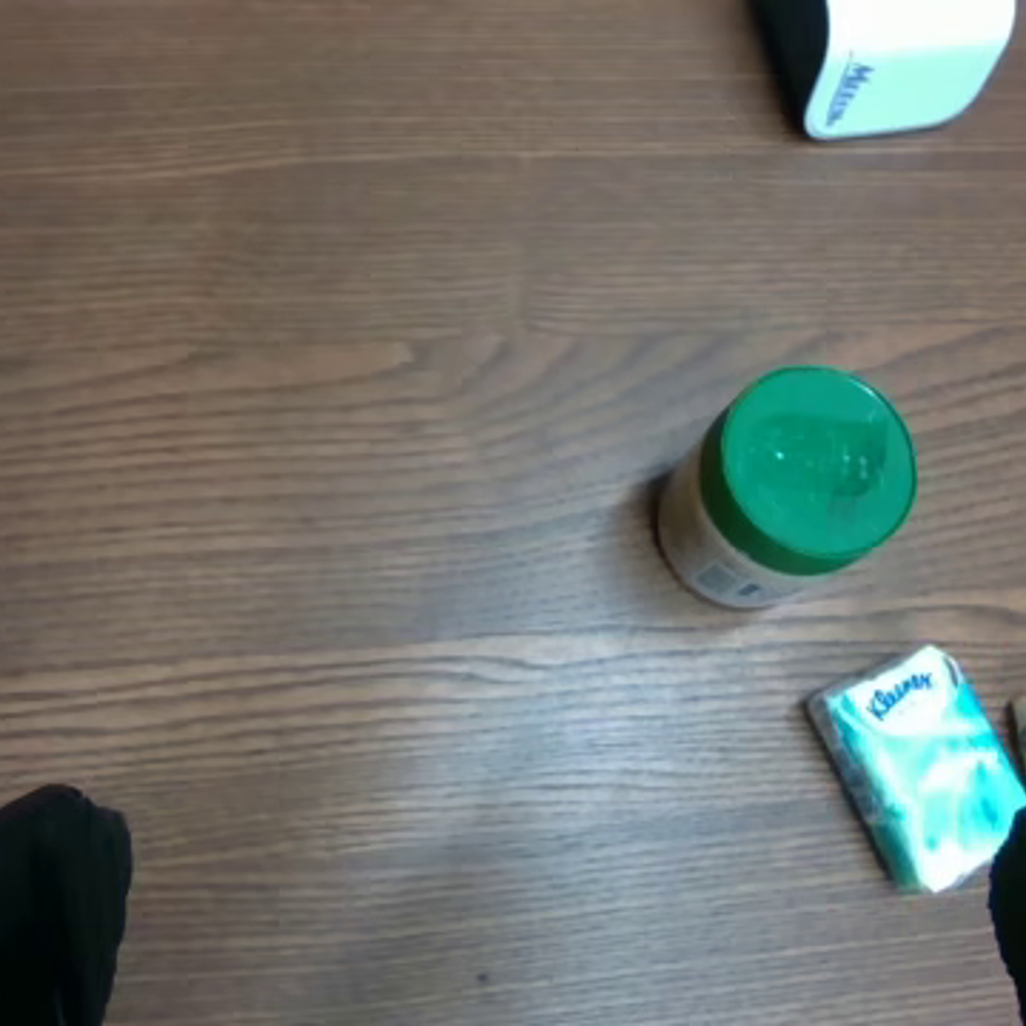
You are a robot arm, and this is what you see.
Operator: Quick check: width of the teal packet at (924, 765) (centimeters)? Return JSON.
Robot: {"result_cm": 5.5}
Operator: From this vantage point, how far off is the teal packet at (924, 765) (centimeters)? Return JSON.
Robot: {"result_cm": 32.5}
